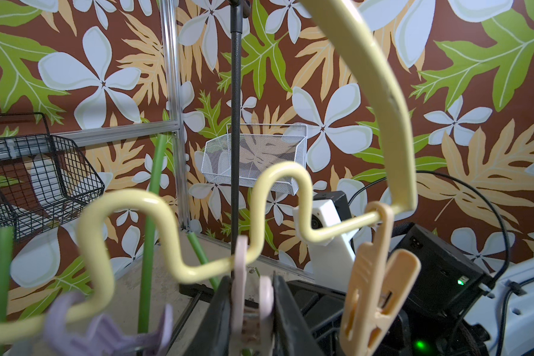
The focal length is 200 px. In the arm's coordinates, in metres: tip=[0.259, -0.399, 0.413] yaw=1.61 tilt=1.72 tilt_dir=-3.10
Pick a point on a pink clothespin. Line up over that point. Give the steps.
Pink clothespin: pixel (251, 321)
Where the gripper would land: (254, 287)
Gap right in the image ≈ -0.002 m
Gap up in the image ≈ -0.016 m
Image right, in the arm's axes = (cos(yaw), sin(yaw)) = (cos(1.61), sin(1.61)) = (-0.039, 0.999)
Image up, in the arm's axes = (-sin(yaw), cos(yaw)) = (-0.999, -0.039)
Move = gap right · image right + gap up · image up = -0.002 · (-0.039, 0.999) + (-0.016) · (-0.999, -0.039) = (0.016, -0.001) m
Target = tip + move = (0.259, -0.399) + (0.016, -0.001) = (0.275, -0.400) m
Length of the move = √(0.016² + (-0.001)²) = 0.016 m
Lined up already (within 0.02 m)? 0.016 < 0.02, so yes
